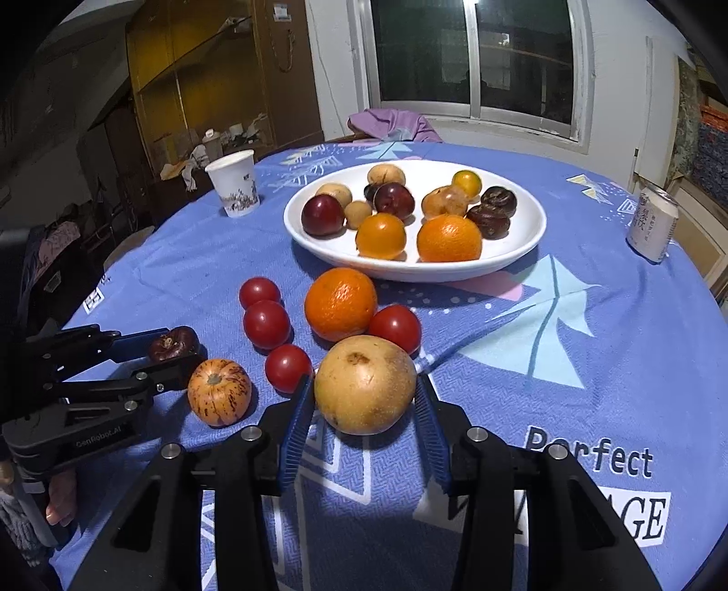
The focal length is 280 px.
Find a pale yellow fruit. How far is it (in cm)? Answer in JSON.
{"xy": [365, 378], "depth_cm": 10.4}
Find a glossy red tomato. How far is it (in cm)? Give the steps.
Location: (395, 323)
Edge pixels: (375, 314), (421, 337)
Span in the image = sqrt((421 - 375)^2 + (337 - 314)^2) = 51 px
Real span: about 2.9 cm
Depth = focal length * real span / span in the image = 280 * 2.9 / 51 = 15.9 cm
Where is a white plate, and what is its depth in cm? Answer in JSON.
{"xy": [426, 175], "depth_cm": 33.2}
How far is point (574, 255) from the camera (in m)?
0.225
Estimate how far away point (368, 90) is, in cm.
115.7
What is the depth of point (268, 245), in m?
0.280
